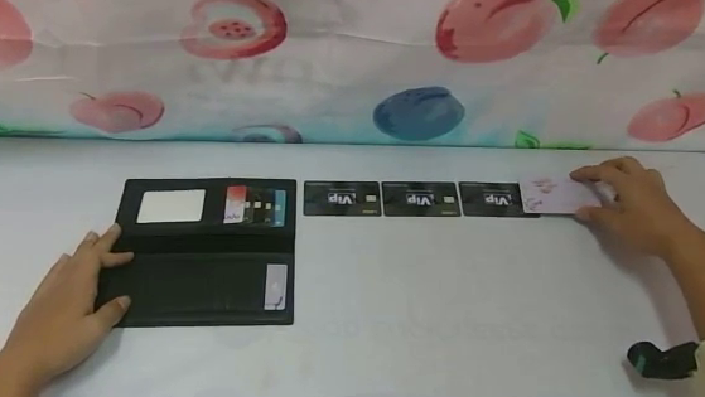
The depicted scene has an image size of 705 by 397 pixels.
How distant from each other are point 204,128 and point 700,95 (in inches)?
21.72

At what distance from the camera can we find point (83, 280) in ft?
1.76

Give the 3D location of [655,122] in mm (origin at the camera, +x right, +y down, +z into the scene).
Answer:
(351, -98, 698)

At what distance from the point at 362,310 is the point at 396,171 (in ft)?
0.66

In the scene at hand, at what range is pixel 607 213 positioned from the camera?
0.61 m

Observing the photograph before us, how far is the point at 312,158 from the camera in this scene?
0.72 meters

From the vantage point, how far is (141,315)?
22.04 inches

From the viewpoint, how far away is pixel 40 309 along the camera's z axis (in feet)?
1.66

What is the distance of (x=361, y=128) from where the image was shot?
697 millimetres

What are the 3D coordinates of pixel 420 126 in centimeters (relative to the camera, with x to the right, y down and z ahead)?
(7.8, -9.2, 68.9)

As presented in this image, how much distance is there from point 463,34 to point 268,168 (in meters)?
0.28

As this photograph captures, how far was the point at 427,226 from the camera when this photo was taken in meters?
0.65

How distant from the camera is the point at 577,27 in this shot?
56.0 cm

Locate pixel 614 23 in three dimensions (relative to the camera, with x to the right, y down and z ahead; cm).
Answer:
(24.8, -18.4, 56.8)

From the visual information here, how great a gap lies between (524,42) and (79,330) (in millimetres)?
483

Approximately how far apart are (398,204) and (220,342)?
24.9 cm

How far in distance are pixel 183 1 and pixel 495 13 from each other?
0.877 ft

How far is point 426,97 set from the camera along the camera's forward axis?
2.109 ft
